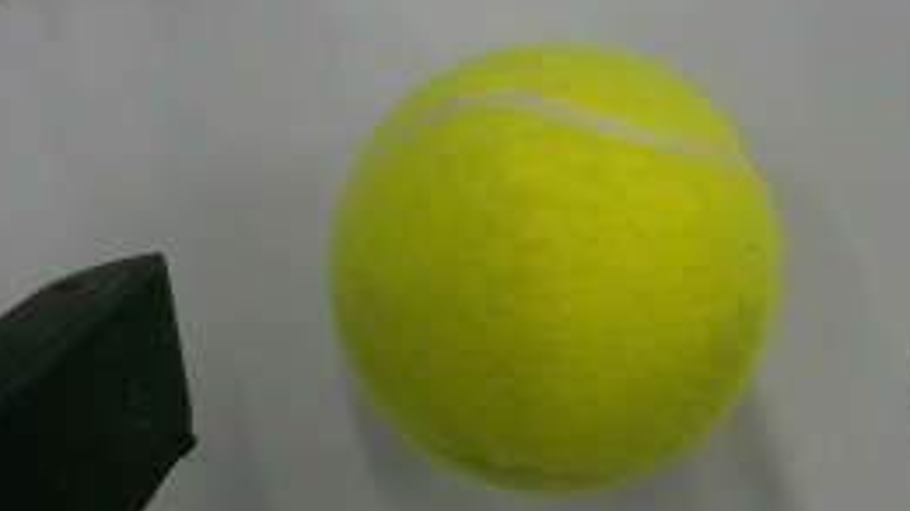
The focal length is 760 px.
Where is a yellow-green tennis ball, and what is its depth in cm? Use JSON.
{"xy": [554, 257], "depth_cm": 8.7}
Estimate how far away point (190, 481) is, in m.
0.149
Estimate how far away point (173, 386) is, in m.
0.081
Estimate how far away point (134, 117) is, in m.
0.157
